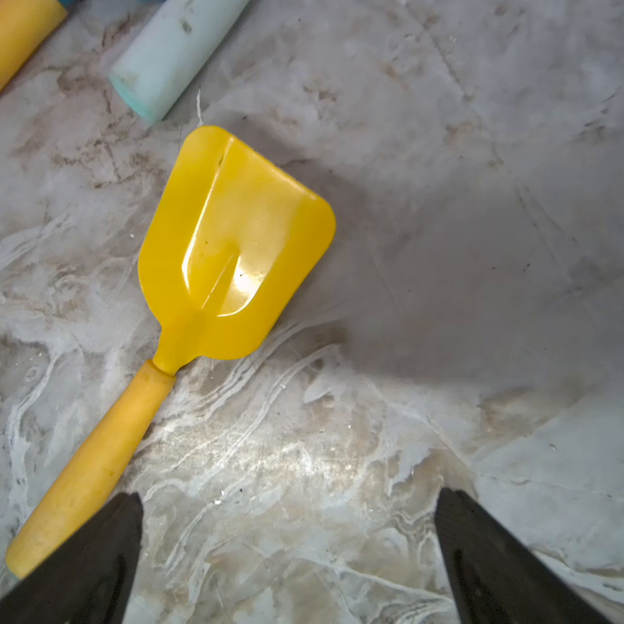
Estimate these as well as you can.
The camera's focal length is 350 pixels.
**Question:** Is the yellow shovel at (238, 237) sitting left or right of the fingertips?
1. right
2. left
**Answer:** 2. left

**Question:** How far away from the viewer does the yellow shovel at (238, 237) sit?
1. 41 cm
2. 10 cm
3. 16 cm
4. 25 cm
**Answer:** 3. 16 cm

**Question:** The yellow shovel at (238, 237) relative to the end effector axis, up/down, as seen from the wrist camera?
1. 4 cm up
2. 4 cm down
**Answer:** 1. 4 cm up

